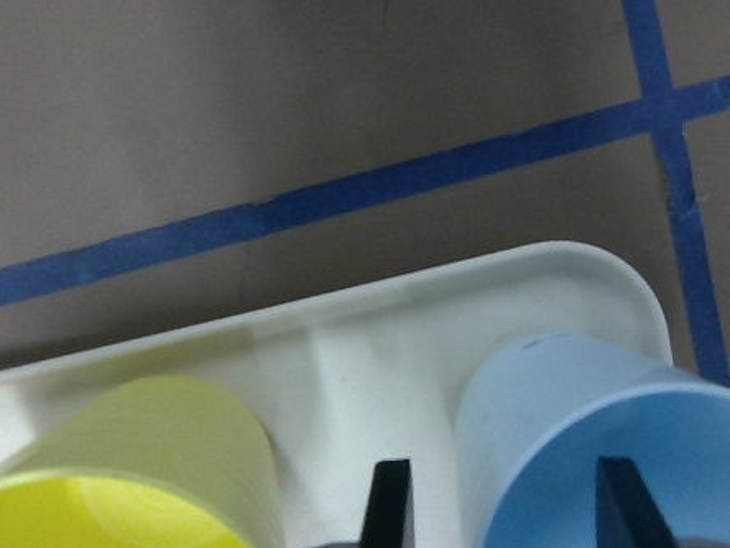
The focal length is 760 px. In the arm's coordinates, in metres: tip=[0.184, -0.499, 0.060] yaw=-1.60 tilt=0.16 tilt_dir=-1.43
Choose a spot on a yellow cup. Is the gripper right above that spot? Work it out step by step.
Yellow cup: pixel (132, 519)
Going straight down, the gripper lands at: (477, 450)
Gap right in the image ≈ -0.091 m
Gap up in the image ≈ -0.025 m
Image right, in the arm's axes = (cos(yaw), sin(yaw)) = (cos(-1.60), sin(-1.60)) = (-0.029, -1.000)
Image up, in the arm's axes = (-sin(yaw), cos(yaw)) = (1.000, -0.029)
Move = gap right · image right + gap up · image up = -0.091 · (-0.029, -1.000) + (-0.025) · (1.000, -0.029) = (-0.022, 0.092) m
New position = tip + move = (0.184, -0.499) + (-0.022, 0.092) = (0.162, -0.407) m
Distance to move = √((-0.022)² + 0.092²) = 0.095 m
Lined up (within 0.02 m)? 0.095 ≥ 0.02, so no
